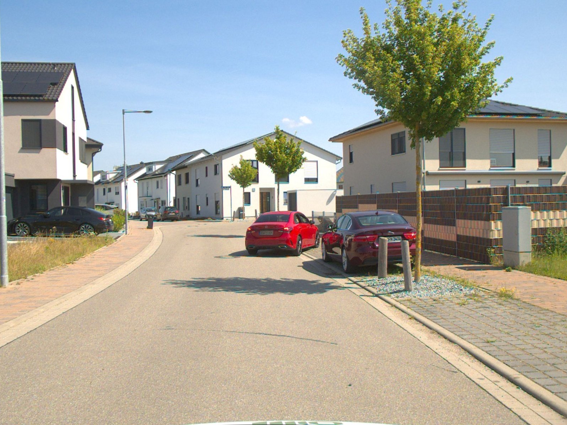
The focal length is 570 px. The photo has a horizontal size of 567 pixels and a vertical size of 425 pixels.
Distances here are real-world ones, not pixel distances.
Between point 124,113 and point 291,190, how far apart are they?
88.2ft

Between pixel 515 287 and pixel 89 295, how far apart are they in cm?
750

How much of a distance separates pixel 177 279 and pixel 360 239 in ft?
13.9

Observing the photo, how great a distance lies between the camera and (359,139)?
3799 cm

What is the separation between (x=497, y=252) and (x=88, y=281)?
9.68 metres

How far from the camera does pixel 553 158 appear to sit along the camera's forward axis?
111 feet

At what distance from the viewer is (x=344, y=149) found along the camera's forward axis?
133 ft

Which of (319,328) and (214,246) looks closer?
(319,328)

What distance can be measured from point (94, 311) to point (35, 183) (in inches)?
895

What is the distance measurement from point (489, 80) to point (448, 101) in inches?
37.0

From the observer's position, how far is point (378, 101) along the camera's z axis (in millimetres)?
10764

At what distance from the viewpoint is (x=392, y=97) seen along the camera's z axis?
418 inches

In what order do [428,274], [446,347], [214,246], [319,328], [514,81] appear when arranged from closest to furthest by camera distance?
[446,347]
[319,328]
[514,81]
[428,274]
[214,246]

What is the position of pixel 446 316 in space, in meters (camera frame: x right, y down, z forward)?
(2.29, 1.39, 8.10)

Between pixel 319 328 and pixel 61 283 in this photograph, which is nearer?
pixel 319 328

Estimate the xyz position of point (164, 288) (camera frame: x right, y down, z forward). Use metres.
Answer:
(-2.30, 1.41, 11.04)

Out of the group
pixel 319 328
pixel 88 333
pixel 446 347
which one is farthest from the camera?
pixel 319 328

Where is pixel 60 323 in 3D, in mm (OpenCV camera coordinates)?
(-3006, 1429, 7630)

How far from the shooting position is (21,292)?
10.2 m

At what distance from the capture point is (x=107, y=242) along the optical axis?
893 inches

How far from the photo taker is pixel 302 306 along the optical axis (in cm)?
910

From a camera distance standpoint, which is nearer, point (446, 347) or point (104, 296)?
point (446, 347)

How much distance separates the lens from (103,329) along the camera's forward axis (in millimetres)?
7237
